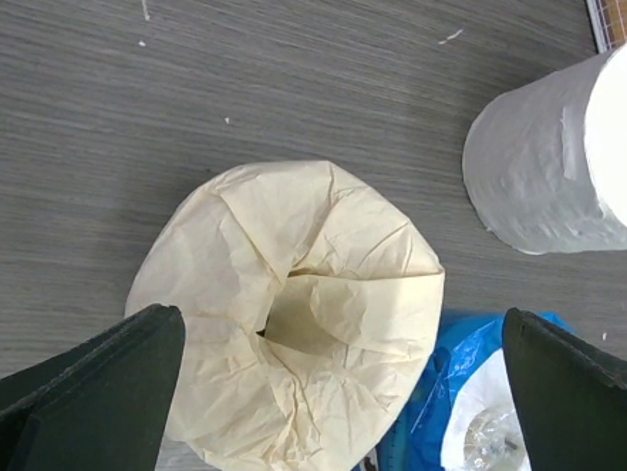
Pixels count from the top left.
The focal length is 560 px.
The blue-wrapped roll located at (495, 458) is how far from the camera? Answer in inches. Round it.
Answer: 9in
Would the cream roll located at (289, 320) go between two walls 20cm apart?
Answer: Yep
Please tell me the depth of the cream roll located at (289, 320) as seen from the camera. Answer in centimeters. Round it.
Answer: 21cm
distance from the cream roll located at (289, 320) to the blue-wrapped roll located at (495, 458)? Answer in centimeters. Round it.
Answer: 10cm
